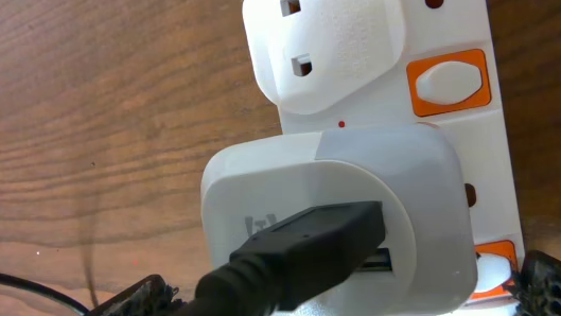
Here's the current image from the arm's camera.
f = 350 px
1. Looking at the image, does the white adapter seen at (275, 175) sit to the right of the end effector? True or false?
false
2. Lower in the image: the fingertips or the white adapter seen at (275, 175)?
the fingertips
